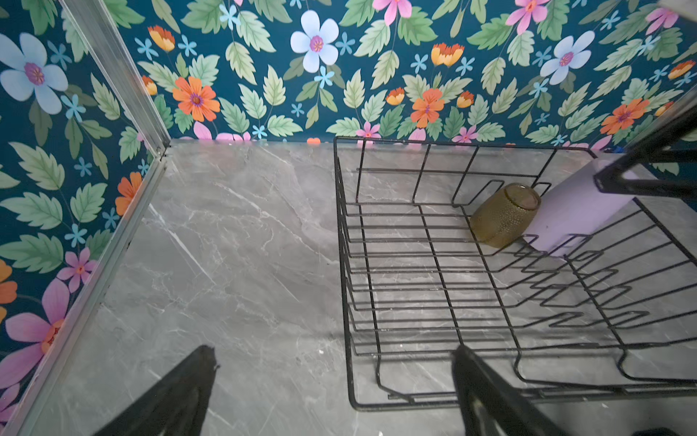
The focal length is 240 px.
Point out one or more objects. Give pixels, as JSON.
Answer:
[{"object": "rack", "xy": [342, 226]}]

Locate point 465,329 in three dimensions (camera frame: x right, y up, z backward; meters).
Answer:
(0.186, -0.144, -0.344)

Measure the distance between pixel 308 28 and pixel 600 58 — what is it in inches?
22.99

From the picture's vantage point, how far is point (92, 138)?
0.41 metres

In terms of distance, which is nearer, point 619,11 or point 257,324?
point 257,324

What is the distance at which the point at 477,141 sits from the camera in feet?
2.02

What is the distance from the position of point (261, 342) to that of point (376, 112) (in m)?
0.48

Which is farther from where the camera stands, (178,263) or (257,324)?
(178,263)

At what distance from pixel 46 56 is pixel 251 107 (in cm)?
28.9

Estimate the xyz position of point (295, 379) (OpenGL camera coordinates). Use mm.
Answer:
(-48, -180, -297)

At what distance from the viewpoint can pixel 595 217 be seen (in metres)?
0.33

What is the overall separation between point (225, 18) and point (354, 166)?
327 mm

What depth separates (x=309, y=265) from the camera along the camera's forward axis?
38.4 centimetres

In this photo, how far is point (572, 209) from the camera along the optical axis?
341mm

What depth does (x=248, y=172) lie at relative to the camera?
49.3 cm

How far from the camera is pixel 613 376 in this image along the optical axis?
0.32 metres

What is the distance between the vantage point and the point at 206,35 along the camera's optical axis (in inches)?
16.66

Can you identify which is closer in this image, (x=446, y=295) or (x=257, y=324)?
(x=257, y=324)
